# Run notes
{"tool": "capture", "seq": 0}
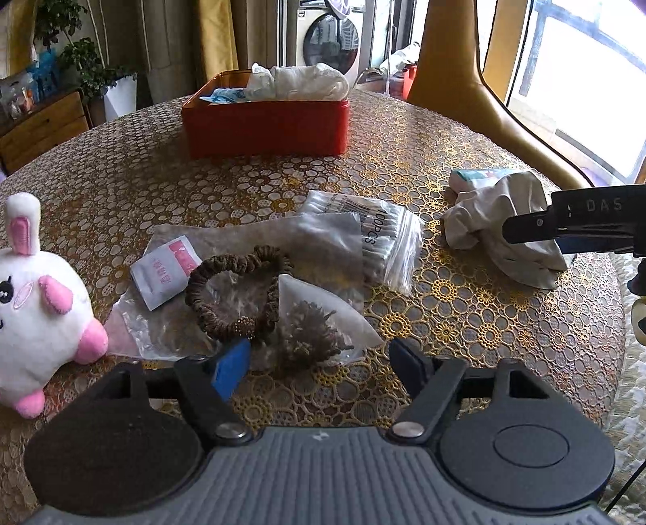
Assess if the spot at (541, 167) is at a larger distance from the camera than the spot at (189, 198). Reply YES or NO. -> YES
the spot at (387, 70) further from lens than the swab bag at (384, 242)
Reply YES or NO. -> YES
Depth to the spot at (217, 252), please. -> 214mm from the camera.
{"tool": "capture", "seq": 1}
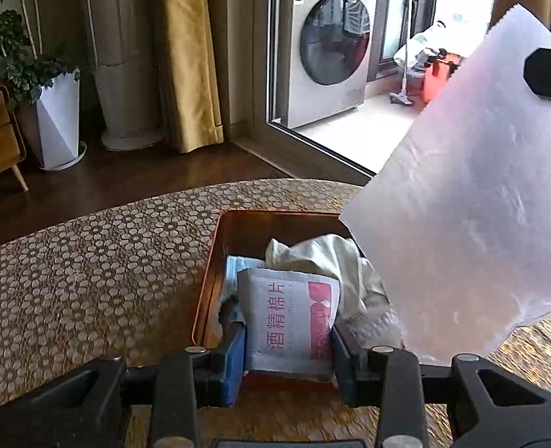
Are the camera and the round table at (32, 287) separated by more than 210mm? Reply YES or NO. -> YES
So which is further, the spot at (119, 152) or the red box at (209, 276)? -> The spot at (119, 152), it's more distant.
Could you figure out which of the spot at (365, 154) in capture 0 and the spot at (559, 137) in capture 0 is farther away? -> I'd go with the spot at (559, 137) in capture 0.
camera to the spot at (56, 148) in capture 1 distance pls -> About 1446mm.
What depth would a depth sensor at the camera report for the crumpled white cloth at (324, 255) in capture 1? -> It's roughly 352mm from the lens.
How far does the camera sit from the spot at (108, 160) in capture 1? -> 1577mm or so.
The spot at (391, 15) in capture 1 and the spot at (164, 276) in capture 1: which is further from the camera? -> The spot at (391, 15) in capture 1, by depth.
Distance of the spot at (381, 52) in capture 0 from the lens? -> It's roughly 2001mm from the lens.
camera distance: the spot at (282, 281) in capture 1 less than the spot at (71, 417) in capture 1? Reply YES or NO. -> NO
